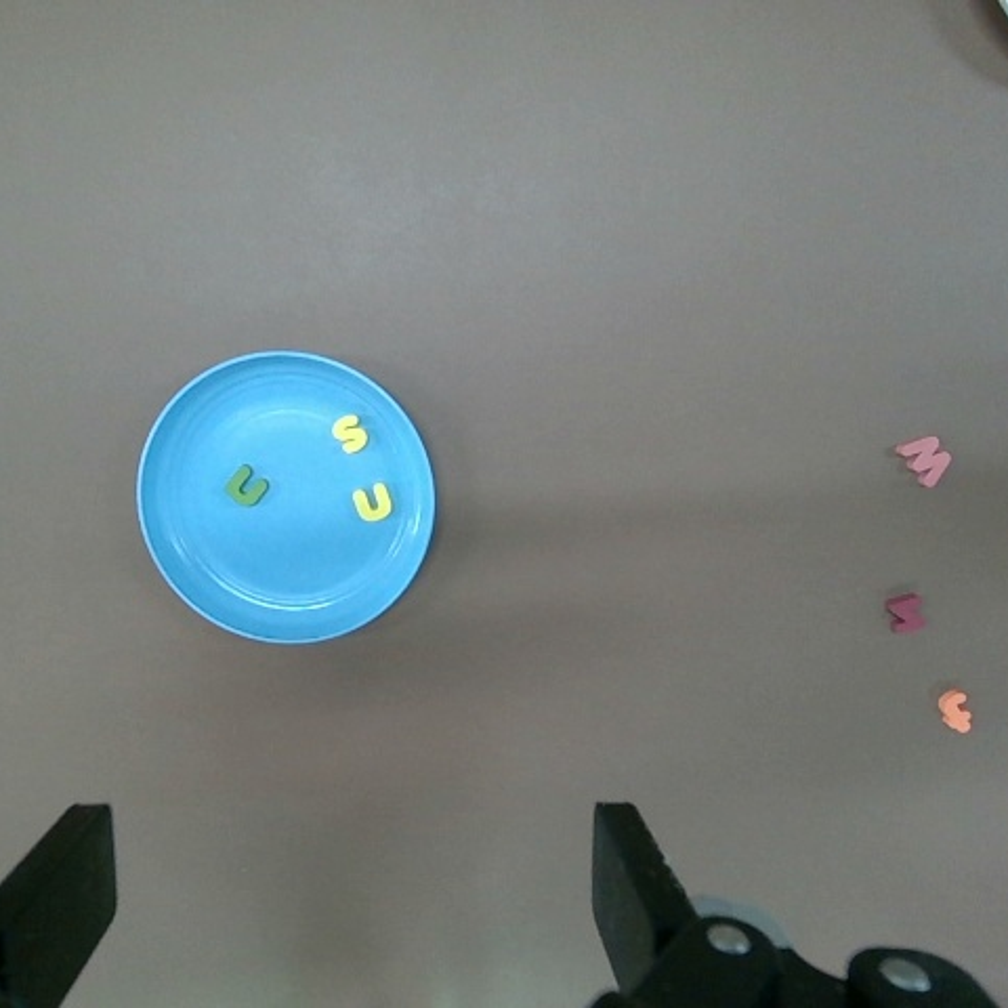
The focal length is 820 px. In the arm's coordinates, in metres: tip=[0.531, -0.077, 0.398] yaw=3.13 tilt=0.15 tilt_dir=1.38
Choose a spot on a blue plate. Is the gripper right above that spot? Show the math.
Blue plate: pixel (288, 580)
Spot straight below the gripper: (407, 470)
Error right in the picture ≈ -0.084 m
Error up in the picture ≈ -0.077 m
Picture right, in the arm's axes = (cos(yaw), sin(yaw)) = (cos(3.13), sin(3.13)) = (-1.000, 0.012)
Picture up, in the arm's axes = (-sin(yaw), cos(yaw)) = (-0.012, -1.000)
Move = error right × picture right + error up × picture up = -0.084 × (-1.000, 0.012) + (-0.077) × (-0.012, -1.000) = (0.085, 0.076) m
New position = tip + move = (0.531, -0.077) + (0.085, 0.076) = (0.616, -0.001) m
Distance to move = √(0.085² + 0.076²) = 0.114 m
Lined up (within 0.02 m)? 0.114 ≥ 0.02, so no
